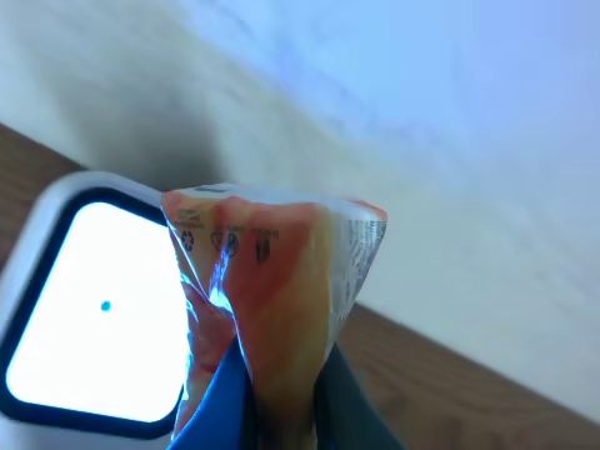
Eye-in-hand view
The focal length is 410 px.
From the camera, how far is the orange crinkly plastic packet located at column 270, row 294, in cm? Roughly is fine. 7 centimetres.
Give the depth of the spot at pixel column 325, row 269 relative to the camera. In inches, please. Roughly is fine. 3 inches.
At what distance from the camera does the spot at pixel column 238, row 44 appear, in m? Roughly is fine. 0.18 metres.
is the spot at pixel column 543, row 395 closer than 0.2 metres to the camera No.
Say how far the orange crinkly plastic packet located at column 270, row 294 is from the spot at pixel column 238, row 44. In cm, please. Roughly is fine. 14 centimetres.
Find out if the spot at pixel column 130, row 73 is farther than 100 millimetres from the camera Yes.
